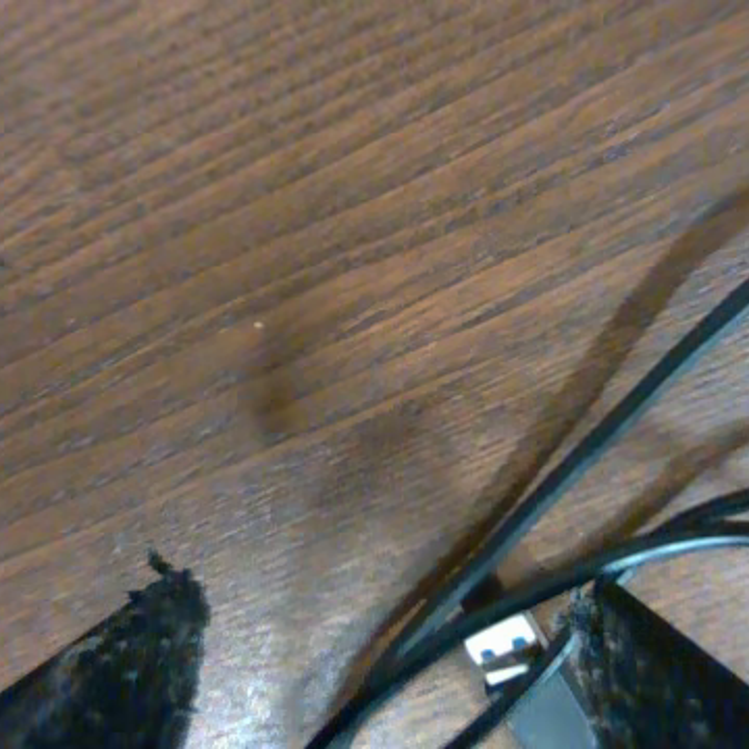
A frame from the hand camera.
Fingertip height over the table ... 0.028 meters
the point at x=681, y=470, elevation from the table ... 0.000 meters
